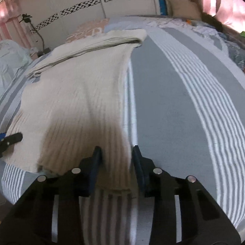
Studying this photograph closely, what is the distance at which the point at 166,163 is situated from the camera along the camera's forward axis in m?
0.119

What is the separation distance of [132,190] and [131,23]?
4.559ft

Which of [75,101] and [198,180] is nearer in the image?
[198,180]

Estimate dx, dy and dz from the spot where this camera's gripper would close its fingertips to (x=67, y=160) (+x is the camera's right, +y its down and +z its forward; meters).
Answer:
(-0.063, 0.014, 0.001)

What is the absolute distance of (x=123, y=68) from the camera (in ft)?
0.726

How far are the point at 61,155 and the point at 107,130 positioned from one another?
7.1 cm

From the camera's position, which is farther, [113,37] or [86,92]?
[113,37]

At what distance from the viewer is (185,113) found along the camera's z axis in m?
0.150

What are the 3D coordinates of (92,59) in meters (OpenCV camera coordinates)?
(-0.080, -0.175, 0.279)

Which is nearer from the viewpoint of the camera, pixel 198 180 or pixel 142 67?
pixel 198 180

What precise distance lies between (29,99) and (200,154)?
1.162 ft

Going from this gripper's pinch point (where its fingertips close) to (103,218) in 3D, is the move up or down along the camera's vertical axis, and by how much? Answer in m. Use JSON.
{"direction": "down", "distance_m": 0.068}

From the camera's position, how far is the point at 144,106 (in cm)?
17.0

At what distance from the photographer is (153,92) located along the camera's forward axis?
182mm

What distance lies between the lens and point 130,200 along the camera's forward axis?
100mm

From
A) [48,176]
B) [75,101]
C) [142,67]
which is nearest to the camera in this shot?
[48,176]

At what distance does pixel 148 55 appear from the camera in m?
0.256

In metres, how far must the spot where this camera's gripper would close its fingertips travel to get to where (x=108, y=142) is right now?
0.016

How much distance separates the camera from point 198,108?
0.151 metres

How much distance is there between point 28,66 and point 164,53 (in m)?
0.823

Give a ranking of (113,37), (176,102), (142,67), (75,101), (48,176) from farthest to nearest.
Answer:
(113,37)
(142,67)
(75,101)
(176,102)
(48,176)

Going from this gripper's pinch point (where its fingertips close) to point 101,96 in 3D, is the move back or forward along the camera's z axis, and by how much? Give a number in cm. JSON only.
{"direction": "forward", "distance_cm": 5.1}

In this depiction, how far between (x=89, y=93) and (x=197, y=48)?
1.231 feet

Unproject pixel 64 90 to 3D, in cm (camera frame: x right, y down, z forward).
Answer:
(-11.7, -6.6, 21.2)

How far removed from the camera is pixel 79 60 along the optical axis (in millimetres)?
291

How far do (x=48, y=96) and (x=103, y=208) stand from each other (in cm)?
23.7

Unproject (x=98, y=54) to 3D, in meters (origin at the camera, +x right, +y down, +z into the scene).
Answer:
(-0.067, -0.198, 0.293)
